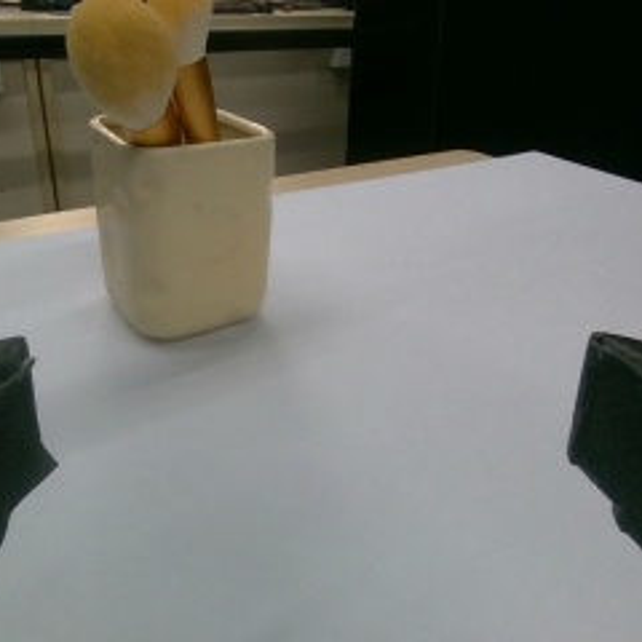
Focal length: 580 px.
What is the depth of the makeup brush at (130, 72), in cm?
23.1
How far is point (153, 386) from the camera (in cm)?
29.3
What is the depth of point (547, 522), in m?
0.226
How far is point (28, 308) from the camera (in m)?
0.354
